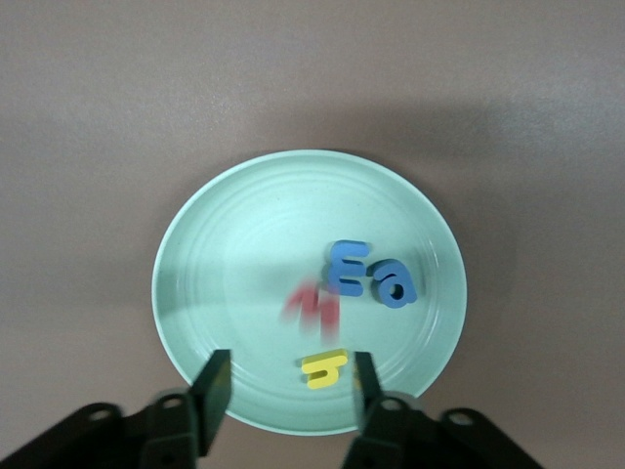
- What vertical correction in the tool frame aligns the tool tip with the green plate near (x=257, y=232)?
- Up 59 millimeters.
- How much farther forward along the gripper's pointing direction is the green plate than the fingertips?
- Around 91 millimeters.
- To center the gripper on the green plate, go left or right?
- Left.
